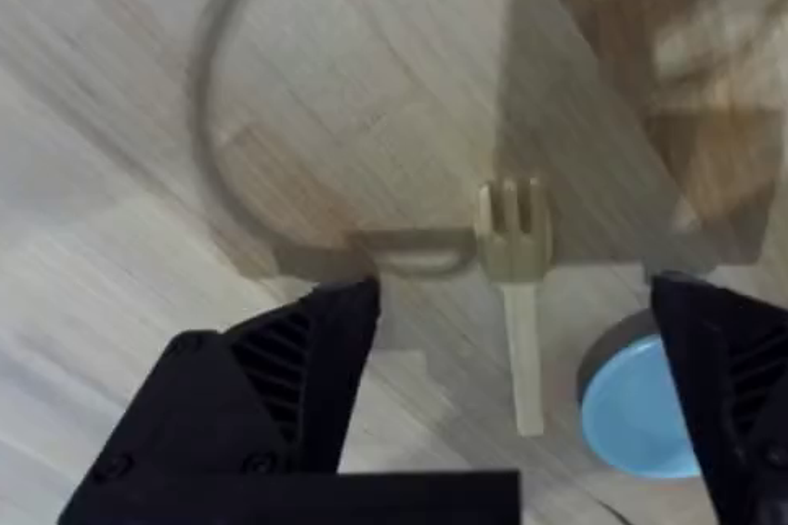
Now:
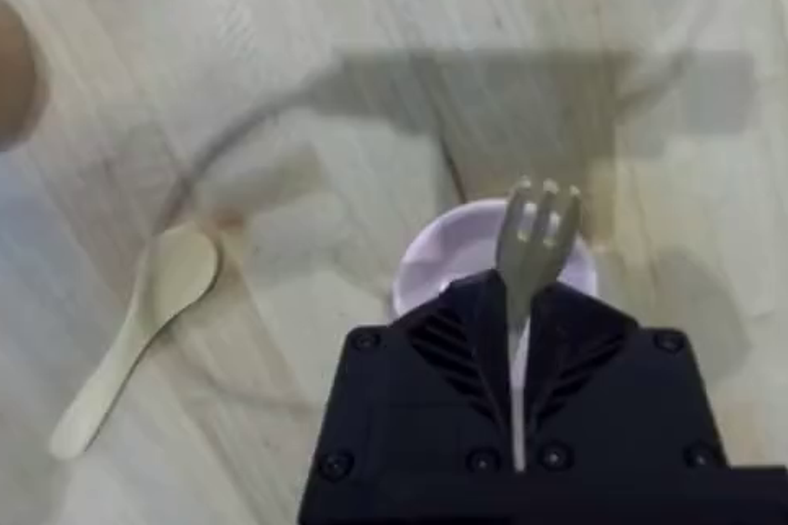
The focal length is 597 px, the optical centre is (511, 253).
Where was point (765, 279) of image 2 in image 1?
out of view
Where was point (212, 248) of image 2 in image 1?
out of view
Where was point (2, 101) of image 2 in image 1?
out of view
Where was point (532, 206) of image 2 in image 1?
moved
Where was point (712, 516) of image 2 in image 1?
on the gripper
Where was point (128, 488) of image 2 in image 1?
out of view
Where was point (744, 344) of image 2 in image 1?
out of view
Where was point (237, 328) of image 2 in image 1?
out of view
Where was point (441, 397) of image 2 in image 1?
on the gripper
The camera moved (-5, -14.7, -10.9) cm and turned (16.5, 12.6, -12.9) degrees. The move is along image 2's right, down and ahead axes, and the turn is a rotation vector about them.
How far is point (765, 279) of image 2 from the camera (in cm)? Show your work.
In image 1: out of view, so can't triangulate
Depth ≈ 25.7 cm
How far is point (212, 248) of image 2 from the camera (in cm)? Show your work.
In image 1: out of view, so can't triangulate
Depth ≈ 22.3 cm
